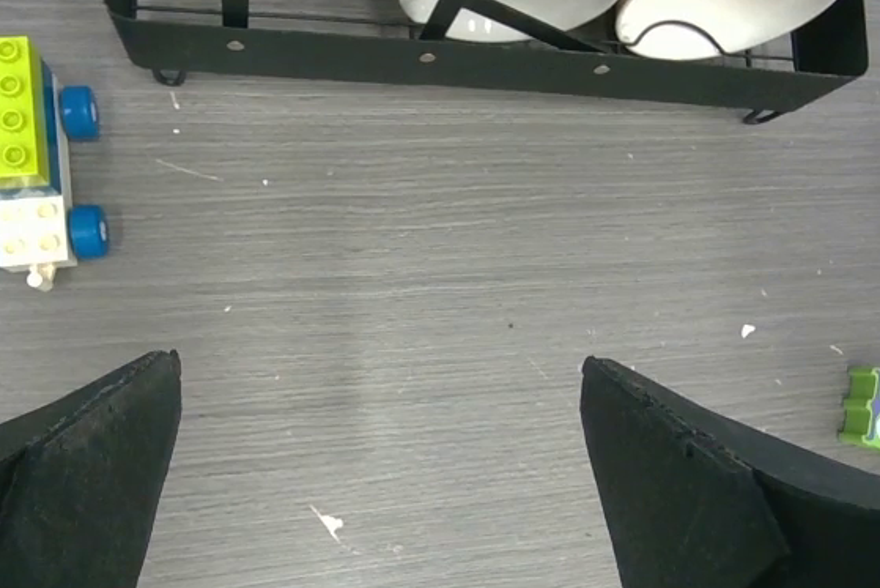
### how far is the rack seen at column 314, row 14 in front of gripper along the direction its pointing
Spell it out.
eleven inches

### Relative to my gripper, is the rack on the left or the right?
left

